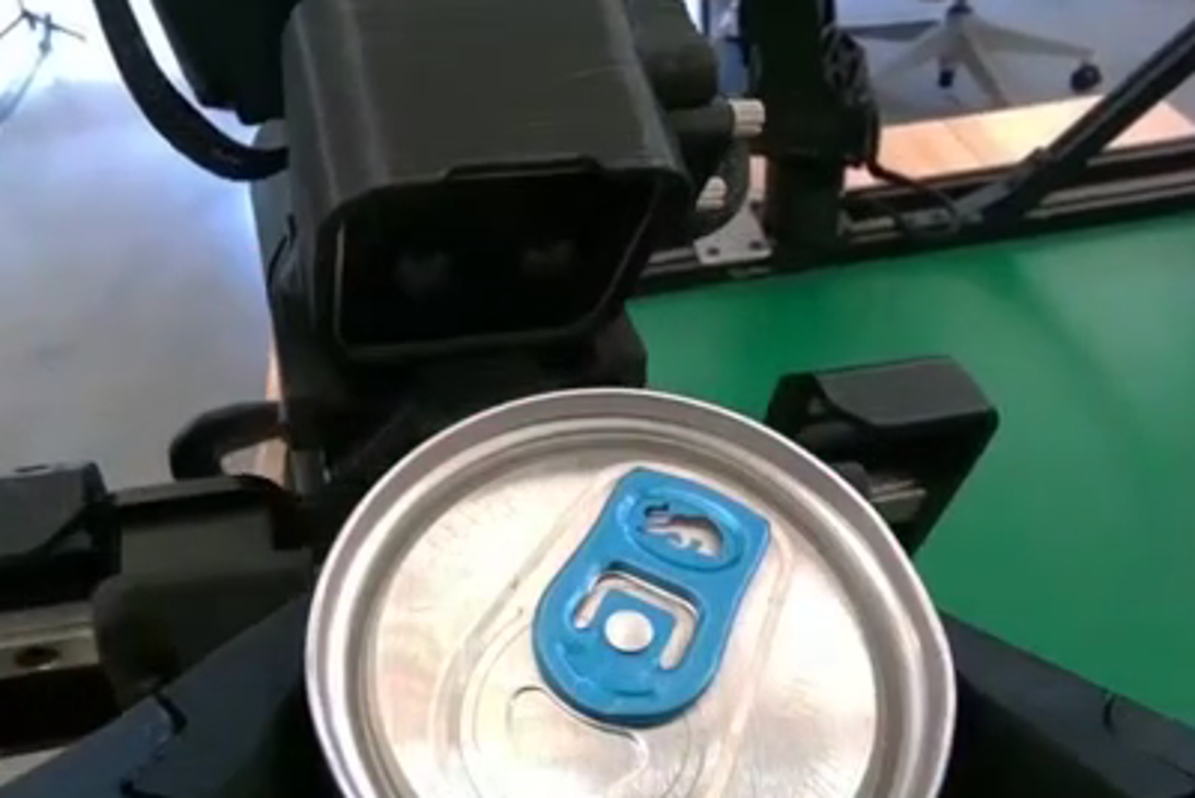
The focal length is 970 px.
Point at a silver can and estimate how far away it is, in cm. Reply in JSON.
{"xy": [634, 679], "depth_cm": 7.8}
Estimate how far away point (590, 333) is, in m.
0.164
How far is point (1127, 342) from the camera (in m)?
0.675
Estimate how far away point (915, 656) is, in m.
0.081
